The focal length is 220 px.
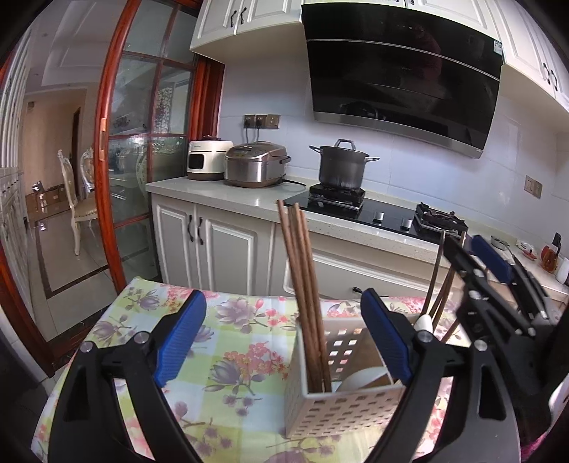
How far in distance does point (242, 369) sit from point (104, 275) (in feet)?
6.25

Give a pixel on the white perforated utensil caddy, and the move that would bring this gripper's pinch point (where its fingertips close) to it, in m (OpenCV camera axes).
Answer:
[341,410], offset (0.049, 0.111, 0.004)

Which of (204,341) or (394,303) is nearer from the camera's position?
(204,341)

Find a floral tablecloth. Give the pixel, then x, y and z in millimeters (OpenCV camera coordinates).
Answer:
(231, 342), at (-83, 174, 316)

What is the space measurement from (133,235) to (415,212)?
1.56 meters

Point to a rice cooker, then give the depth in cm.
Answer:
(257, 164), 94.7 cm

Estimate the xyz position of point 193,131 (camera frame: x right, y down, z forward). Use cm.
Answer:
(-61.8, -70.3, 130.2)

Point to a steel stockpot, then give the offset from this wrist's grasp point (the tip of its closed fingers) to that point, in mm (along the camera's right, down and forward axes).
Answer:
[342,166], offset (224, -293, 653)

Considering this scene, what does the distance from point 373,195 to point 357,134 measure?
336 millimetres

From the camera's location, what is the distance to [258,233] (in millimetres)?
781

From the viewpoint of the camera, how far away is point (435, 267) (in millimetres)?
198

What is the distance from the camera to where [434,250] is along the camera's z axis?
522 millimetres

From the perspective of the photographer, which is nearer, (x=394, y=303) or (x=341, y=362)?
(x=341, y=362)

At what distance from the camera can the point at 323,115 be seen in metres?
0.98

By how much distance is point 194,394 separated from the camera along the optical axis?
0.703 ft

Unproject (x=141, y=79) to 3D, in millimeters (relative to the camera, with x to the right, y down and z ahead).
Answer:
(-817, -883, 819)

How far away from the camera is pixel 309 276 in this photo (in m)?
0.19

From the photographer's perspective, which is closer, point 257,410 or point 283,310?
point 257,410

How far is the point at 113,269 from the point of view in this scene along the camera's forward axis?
3.238ft

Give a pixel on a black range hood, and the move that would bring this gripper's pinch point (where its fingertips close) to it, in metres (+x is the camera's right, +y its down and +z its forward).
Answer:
(402, 78), offset (0.508, -0.698, 0.528)

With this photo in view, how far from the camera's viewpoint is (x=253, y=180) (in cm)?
97.5

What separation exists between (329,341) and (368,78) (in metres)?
1.01
